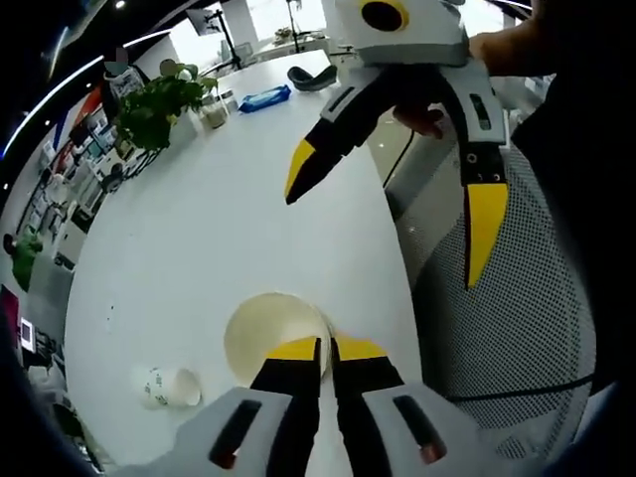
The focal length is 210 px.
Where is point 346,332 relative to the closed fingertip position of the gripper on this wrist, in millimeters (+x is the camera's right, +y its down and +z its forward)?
(28, 54, 92)

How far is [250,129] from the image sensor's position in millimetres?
491

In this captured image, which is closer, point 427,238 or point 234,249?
point 427,238

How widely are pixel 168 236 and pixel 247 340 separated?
1.151ft

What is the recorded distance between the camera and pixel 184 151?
52.8 centimetres

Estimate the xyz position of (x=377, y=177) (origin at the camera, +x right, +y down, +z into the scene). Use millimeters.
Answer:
(88, -99, 326)

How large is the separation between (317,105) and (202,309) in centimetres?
55.3

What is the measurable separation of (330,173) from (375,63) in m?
0.238

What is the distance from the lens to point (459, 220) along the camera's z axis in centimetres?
22.7

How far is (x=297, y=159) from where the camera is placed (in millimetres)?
149

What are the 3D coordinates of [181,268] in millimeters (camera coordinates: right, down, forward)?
(-239, 52, 294)

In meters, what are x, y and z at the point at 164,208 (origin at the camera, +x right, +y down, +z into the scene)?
(-0.377, -0.071, 0.393)

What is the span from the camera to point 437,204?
0.823ft

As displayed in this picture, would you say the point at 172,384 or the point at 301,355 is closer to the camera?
the point at 301,355

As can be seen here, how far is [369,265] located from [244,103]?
635mm

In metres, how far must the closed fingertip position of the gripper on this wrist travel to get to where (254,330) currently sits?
0.043

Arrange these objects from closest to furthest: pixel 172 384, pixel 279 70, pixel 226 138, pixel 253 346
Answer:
1. pixel 253 346
2. pixel 172 384
3. pixel 226 138
4. pixel 279 70

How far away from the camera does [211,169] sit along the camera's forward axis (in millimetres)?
425

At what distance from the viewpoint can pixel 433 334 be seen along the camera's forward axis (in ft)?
0.696

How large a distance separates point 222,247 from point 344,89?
274 mm

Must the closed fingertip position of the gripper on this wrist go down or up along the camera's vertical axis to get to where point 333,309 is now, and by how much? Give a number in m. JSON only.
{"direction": "down", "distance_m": 0.032}

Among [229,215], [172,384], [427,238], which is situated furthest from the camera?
[229,215]

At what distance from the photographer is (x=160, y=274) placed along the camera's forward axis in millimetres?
295

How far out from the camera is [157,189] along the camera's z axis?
0.451 m

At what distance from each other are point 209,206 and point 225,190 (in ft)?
0.145

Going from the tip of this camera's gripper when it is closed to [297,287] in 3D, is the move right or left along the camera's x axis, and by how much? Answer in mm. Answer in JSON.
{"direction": "left", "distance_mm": 29}
